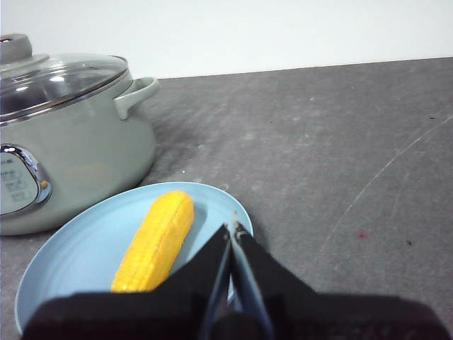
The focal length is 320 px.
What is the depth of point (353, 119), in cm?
48.0
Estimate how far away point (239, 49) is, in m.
0.766
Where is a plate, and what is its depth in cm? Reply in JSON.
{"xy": [79, 260], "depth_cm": 30.8}
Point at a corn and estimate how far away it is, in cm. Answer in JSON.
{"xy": [154, 247], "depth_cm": 26.0}
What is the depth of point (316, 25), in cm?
68.5
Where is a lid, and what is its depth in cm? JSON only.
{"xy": [27, 76], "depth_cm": 35.9}
